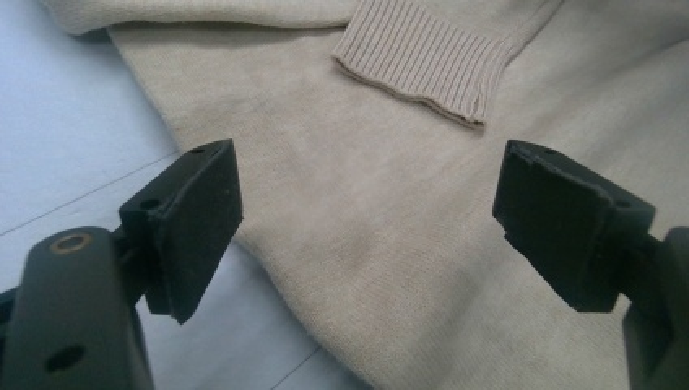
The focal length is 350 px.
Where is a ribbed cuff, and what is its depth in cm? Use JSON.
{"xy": [439, 64], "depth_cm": 17.9}
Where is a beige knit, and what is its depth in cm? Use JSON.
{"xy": [371, 233], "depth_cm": 13.0}
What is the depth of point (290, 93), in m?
0.156
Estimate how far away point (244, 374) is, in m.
0.106
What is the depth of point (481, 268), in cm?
13.0
